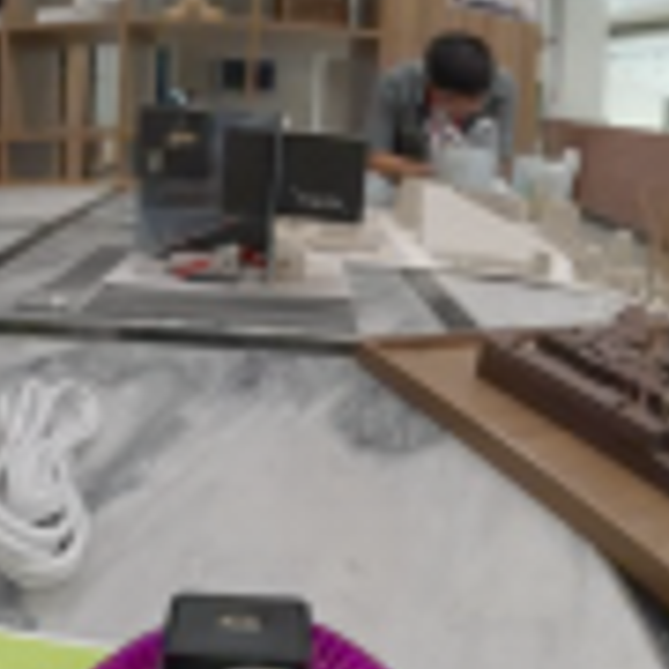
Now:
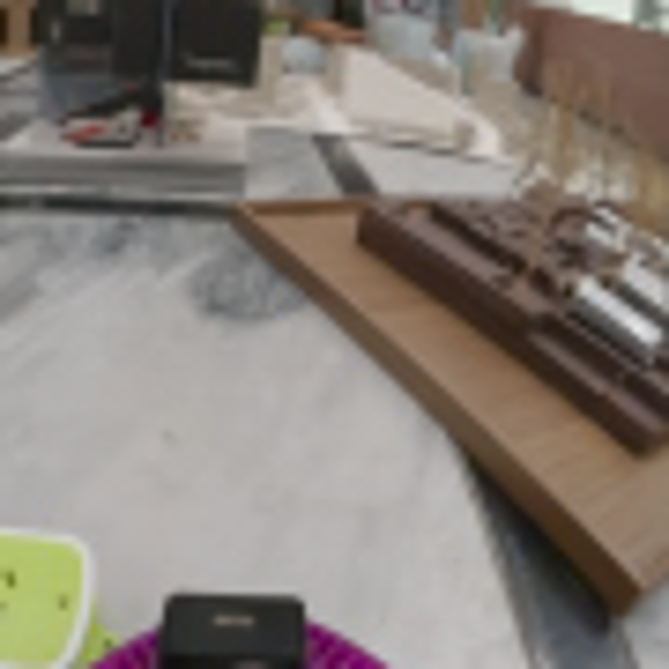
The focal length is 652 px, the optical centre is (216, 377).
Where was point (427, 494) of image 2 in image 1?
[592, 603]
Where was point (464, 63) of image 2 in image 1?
[526, 190]
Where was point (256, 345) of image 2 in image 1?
[410, 476]
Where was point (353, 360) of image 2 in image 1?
[500, 487]
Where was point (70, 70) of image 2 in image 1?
[169, 203]
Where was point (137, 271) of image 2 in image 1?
[279, 405]
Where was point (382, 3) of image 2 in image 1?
[446, 135]
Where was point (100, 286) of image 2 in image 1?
[246, 419]
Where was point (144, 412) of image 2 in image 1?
[323, 542]
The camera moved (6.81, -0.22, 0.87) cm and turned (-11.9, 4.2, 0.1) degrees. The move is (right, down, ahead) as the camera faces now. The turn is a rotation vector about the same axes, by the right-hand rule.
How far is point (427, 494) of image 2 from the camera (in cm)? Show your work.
In image 1: (592, 603)
Lens distortion: too large to triangulate
Estimated depth ≈ 29.5 cm
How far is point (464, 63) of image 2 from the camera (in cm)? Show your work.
In image 1: (526, 190)
Lens distortion: too large to triangulate
Estimated depth ≈ 141.3 cm
